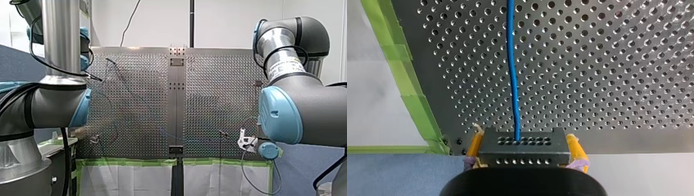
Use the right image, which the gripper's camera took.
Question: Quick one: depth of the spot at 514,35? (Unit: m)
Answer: Approx. 0.321 m.

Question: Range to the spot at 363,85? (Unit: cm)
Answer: Approx. 40.6 cm.

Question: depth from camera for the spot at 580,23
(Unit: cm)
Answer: Approx. 29.9 cm.

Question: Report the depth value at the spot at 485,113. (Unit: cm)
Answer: Approx. 41.6 cm.

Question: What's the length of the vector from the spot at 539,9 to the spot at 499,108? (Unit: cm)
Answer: Approx. 17.7 cm.

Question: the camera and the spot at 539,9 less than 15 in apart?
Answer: Yes.

